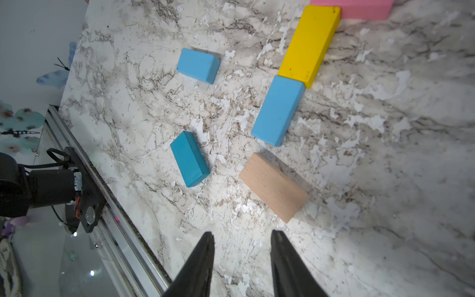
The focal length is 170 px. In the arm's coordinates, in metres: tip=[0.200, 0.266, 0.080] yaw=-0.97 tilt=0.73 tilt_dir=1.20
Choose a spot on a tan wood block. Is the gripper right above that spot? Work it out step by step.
Tan wood block: pixel (271, 185)
Where the gripper would land: (274, 212)
Error right in the picture: about 0.001 m
Error up in the picture: about 0.026 m
Picture right, in the arm's axes = (cos(yaw), sin(yaw)) = (cos(-0.97), sin(-0.97)) = (0.565, -0.825)
Picture up, in the arm's axes = (-sin(yaw), cos(yaw)) = (0.825, 0.565)
Move = error right * picture right + error up * picture up = 0.001 * (0.565, -0.825) + 0.026 * (0.825, 0.565) = (0.022, 0.014) m
Goal = tip + move = (0.200, 0.266) + (0.022, 0.014) = (0.222, 0.280) m
Distance to move = sqrt(0.022^2 + 0.014^2) = 0.026 m
Lined up (within 0.02 m)? 0.026 >= 0.02, so no
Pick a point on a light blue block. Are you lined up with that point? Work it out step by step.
Light blue block: pixel (286, 90)
Where the gripper would land: (274, 212)
Error right in the picture: about 0.017 m
Error up in the picture: about 0.106 m
Picture right, in the arm's axes = (cos(yaw), sin(yaw)) = (cos(-0.97), sin(-0.97)) = (0.565, -0.825)
Picture up, in the arm's axes = (-sin(yaw), cos(yaw)) = (0.825, 0.565)
Move = error right * picture right + error up * picture up = 0.017 * (0.565, -0.825) + 0.106 * (0.825, 0.565) = (0.097, 0.046) m
Goal = tip + move = (0.200, 0.266) + (0.097, 0.046) = (0.297, 0.312) m
Distance to move = sqrt(0.097^2 + 0.046^2) = 0.107 m
Lined up (within 0.02 m)? 0.107 >= 0.02, so no
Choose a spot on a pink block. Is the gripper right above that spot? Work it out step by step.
Pink block: pixel (368, 10)
Where the gripper would land: (274, 212)
Error right in the picture: about 0.082 m
Error up in the picture: about 0.155 m
Picture right, in the arm's axes = (cos(yaw), sin(yaw)) = (cos(-0.97), sin(-0.97)) = (0.565, -0.825)
Picture up, in the arm's axes = (-sin(yaw), cos(yaw)) = (0.825, 0.565)
Move = error right * picture right + error up * picture up = 0.082 * (0.565, -0.825) + 0.155 * (0.825, 0.565) = (0.174, 0.020) m
Goal = tip + move = (0.200, 0.266) + (0.174, 0.020) = (0.374, 0.286) m
Distance to move = sqrt(0.174^2 + 0.020^2) = 0.175 m
Lined up (within 0.02 m)? 0.175 >= 0.02, so no
